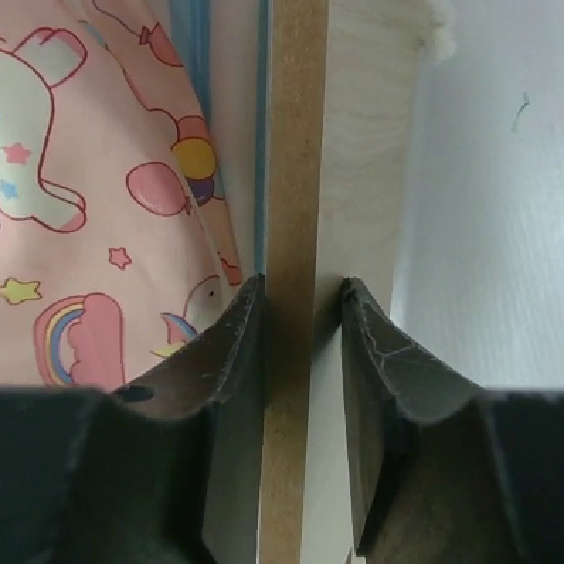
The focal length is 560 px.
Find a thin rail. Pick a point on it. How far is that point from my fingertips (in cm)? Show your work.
Where the fingertips would meet: pixel (306, 288), depth ≈ 14.9 cm
Thin rail: pixel (299, 97), depth ≈ 12.4 cm
Ahead = object depth - fingertip depth = 12.4 - 14.9 = -2.5 cm
Right of the fingertips ≈ -0.1 cm
Down from the fingertips ≈ -4.6 cm
Distance = sqrt(ahead^2 + right^2 + down^2) = sqrt((-2.5)^2 + (-0.1)^2 + (-4.6)^2) = 5.2 cm
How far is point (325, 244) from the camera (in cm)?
13.5
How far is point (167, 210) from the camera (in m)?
0.190
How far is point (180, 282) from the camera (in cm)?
19.3
